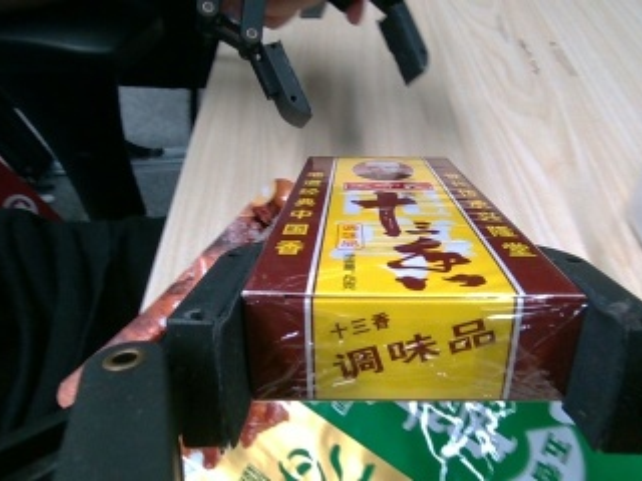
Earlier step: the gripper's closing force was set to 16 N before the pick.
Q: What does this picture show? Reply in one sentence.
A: A black gripper holds a box with Chinese writing above some colorful packaging at the edge of a light wooden table, with another black gripper visible at the top.
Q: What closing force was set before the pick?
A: The closing force was set to 16 N.
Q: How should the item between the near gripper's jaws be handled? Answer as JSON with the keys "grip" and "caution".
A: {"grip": "hold it by two opposite sides with even, moderate pressure", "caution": "avoid squeezing hard enough to crush the box, and watch for slipping on its shiny wrap"}
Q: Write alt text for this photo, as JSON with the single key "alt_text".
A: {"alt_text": "Close view of a black gripper holding a shiny box with Chinese characters over colorful packages by a pale wood tabletop."}
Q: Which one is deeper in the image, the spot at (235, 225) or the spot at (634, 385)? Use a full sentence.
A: Comparing how far the spot at (634, 385) and the spot at (235, 225) are from the camera, the farther is the spot at (235, 225).
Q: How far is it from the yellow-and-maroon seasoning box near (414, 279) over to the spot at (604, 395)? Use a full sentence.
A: Going straight from the yellow-and-maroon seasoning box near (414, 279) to the spot at (604, 395) covers 4 cm.
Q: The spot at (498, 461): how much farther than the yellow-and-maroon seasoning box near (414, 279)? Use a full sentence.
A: The difference in camera distance, the spot at (498, 461) minus the yellow-and-maroon seasoning box near (414, 279), is 8 cm.
